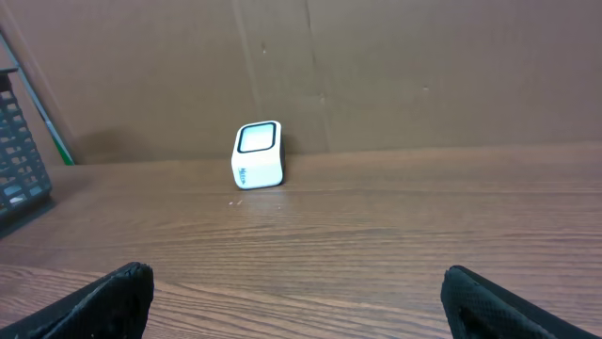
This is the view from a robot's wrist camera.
### If I drew a straight line from the point at [416, 288] to the point at [92, 209], how long would it be in centimeters? Format: JSON
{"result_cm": 60.8}

### What's nearer the camera in this picture, the point at [314, 282] or the point at [92, 209]? Format: JSON
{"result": "point at [314, 282]"}

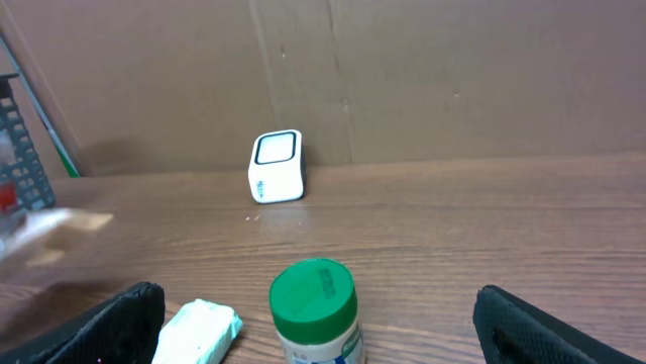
### If I drew a straight line from the point at [94, 229] to the point at [391, 222], how long would it be in centimeters? Format: JSON
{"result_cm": 53.2}

### What's nearer the camera in this picture, the point at [442, 251] or the point at [454, 195]? Format: JSON
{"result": "point at [442, 251]"}

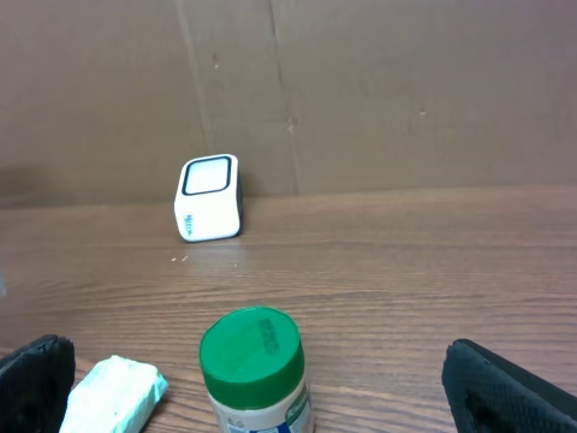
### If I drew a straight line from the point at [248, 117] to the point at [427, 60], how long would it be in centimeters? Format: JSON
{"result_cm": 26.8}

### What's nearer the camera in this picture, the point at [457, 29] or the point at [248, 117]? Format: JSON
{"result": "point at [457, 29]"}

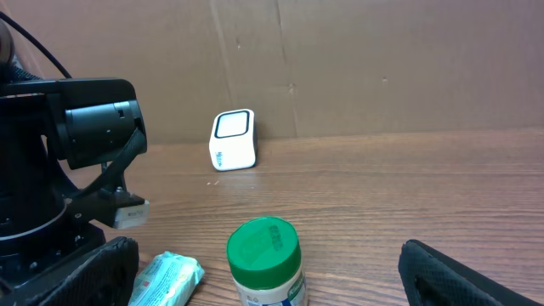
### If I drew a straight line from the point at [227, 286] to the point at [77, 251], how long would it be in centimeters? Format: JSON
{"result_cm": 15.5}

### What's nearer the camera in this picture, the point at [77, 251] or the point at [227, 286]? Format: JSON
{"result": "point at [77, 251]"}

